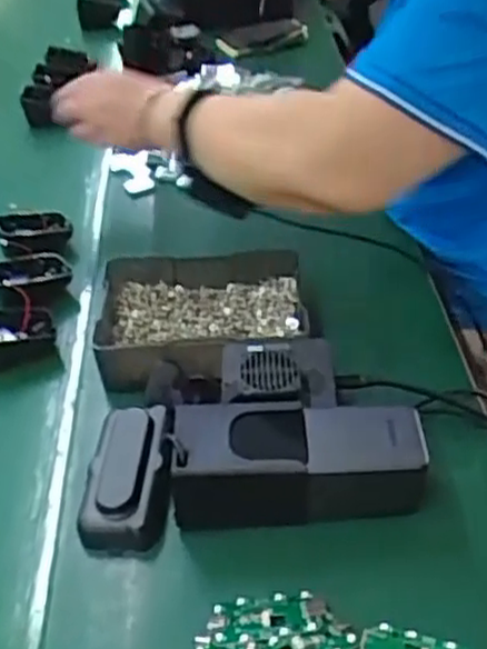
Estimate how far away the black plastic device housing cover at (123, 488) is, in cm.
51.0
